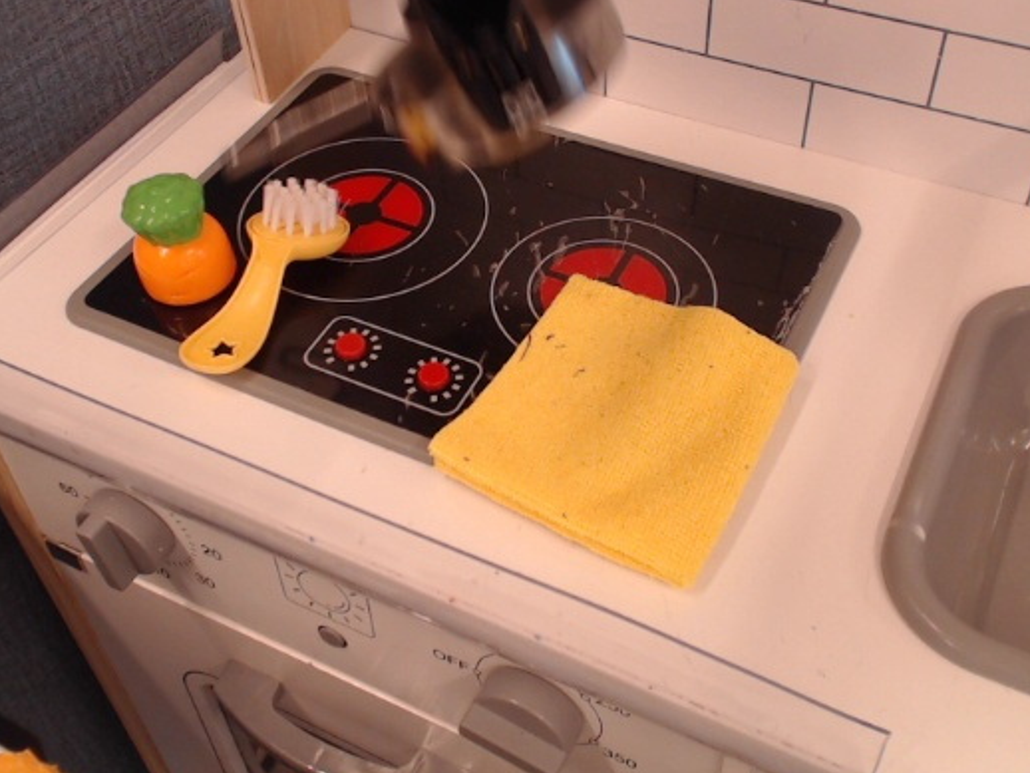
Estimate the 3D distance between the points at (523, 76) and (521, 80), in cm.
0.3
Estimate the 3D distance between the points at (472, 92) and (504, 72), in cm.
3.5
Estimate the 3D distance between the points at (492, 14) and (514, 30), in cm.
1.2
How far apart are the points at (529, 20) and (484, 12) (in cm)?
2.5
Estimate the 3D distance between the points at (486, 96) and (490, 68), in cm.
2.1
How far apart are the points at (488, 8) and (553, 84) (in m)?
0.049
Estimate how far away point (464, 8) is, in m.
0.350
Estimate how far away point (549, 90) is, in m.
0.391
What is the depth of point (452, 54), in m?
0.364
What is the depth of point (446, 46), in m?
0.367
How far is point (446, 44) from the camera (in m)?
0.367
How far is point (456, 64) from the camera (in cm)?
36.7
